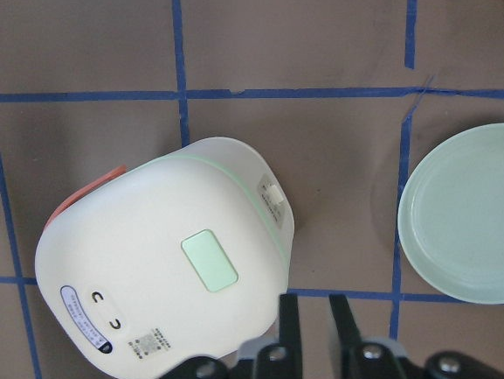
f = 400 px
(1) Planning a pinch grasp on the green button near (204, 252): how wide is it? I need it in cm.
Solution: 2.5 centimeters
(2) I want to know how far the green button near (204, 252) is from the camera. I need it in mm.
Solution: 287 millimeters
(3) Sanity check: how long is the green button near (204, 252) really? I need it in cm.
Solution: 4.3 centimeters
